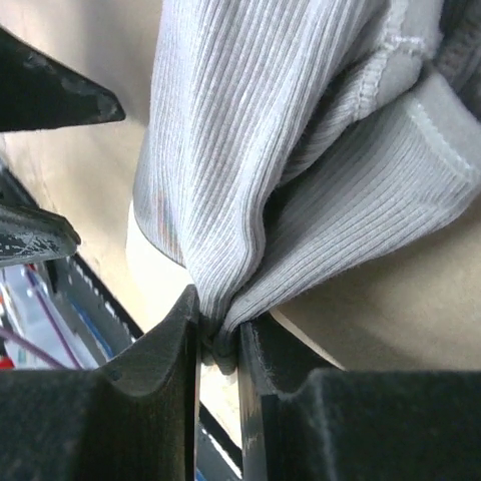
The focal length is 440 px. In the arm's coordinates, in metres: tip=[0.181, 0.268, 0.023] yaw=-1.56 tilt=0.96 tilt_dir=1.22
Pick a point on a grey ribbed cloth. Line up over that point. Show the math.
Grey ribbed cloth: pixel (348, 110)
Going straight down, the gripper lands at: (250, 277)
Offset right in the picture ~ 0.046 m
Offset up in the picture ~ 0.075 m
Picture right, in the arm's axes = (cos(yaw), sin(yaw)) = (cos(-1.56), sin(-1.56)) = (0.011, -1.000)
Picture up, in the arm's axes = (-sin(yaw), cos(yaw)) = (1.000, 0.011)
Move = offset right * picture right + offset up * picture up = 0.046 * (0.011, -1.000) + 0.075 * (1.000, 0.011) = (0.076, -0.045) m
Target = tip + move = (0.181, 0.268) + (0.076, -0.045) = (0.257, 0.223) m
Length of the move = sqrt(0.076**2 + (-0.045)**2) = 0.088 m
Lined up already (within 0.02 m)? 0.088 >= 0.02, so no
